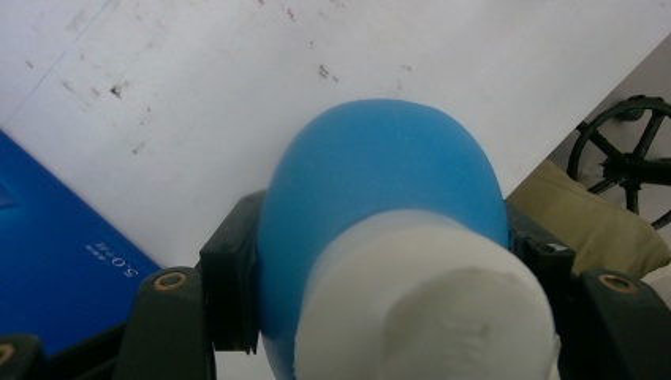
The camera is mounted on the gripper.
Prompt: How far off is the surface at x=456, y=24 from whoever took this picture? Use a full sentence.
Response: The surface at x=456, y=24 lies at roughly 0.241 metres from the camera.

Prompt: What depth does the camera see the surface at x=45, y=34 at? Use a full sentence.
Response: As far as I can tell, the surface at x=45, y=34 is 0.229 metres from the camera.

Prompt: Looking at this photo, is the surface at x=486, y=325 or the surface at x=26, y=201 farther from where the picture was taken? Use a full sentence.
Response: Between the surface at x=486, y=325 and the surface at x=26, y=201, the greater distance from the camera belongs to the surface at x=26, y=201.

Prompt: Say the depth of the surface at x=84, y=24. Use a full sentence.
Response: The estimated depth of the surface at x=84, y=24 from the camera is 0.229 metres.

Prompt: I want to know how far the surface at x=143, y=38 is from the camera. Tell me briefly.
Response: The depth at the surface at x=143, y=38 is 0.232 metres.

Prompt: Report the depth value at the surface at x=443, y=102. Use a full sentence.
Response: Measured from the camera, the surface at x=443, y=102 is 0.248 metres away.

